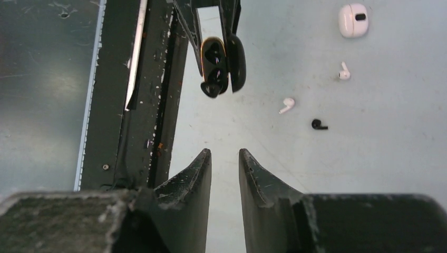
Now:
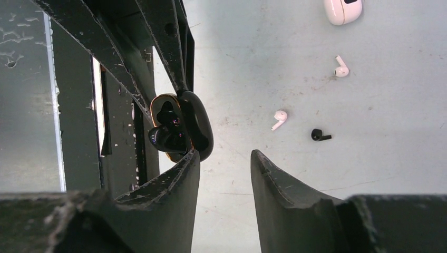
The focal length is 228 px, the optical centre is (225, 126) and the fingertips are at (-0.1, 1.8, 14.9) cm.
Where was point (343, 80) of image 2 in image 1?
[344, 83]
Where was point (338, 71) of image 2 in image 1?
[341, 74]
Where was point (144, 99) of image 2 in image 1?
[197, 38]
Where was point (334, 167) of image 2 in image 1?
[326, 155]
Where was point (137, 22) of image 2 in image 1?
out of view
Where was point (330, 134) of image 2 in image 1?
[327, 125]
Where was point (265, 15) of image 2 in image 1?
[290, 18]
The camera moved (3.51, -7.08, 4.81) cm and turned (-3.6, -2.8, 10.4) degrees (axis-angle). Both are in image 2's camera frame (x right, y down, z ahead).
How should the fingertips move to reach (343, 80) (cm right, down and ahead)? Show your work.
In image 1: (344, 83)
Lens distortion: small
Without the rotation = (344, 83) rotated by (3.6, 2.8, -10.4) degrees = (349, 44)
Disparity in y = 44 - 80 = -36 px
Pixels from centre = 44 - 126 = -82 px
Depth = (focal length × move down - pixels from centre × move ahead) / disparity = (228 × (-7.08) - (-82) × 4.81) / (-36) = (-1614.24 - (-394.42)) / (-36) = -1219.82 / (-36) = 33.9 cm
Right of the camera ≈ 17.7 cm
Down from the camera ≈ -6.9 cm
Offset = (right, down, depth) - fingertips = (17.7, -6.9, 33.9) - (-0.1, 1.8, 14.9) = (17.8, -8.7, 19.0) cm
Would closing now pinch that exact spot? no
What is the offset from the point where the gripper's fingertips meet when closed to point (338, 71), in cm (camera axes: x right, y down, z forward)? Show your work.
In image 1: (341, 74)
Lens distortion: small
Without the rotation = (341, 74) rotated by (3.6, 2.8, -10.4) degrees = (345, 35)
Disparity in y = 35 - 71 = -36 px
Pixels from centre = 35 - 126 = -91 px
Depth = (focal length × move down - pixels from centre × move ahead) / disparity = (228 × (-7.08) - (-91) × 4.81) / (-36) = (-1614.24 - (-437.71)) / (-36) = -1176.53 / (-36) = 32.7 cm
Right of the camera ≈ 16.3 cm
Down from the camera ≈ -8.0 cm
Offset = (right, down, depth) - fingertips = (16.3, -8.0, 32.7) - (-0.1, 1.8, 14.9) = (16.4, -9.8, 17.8) cm
Would closing now pinch that exact spot? no
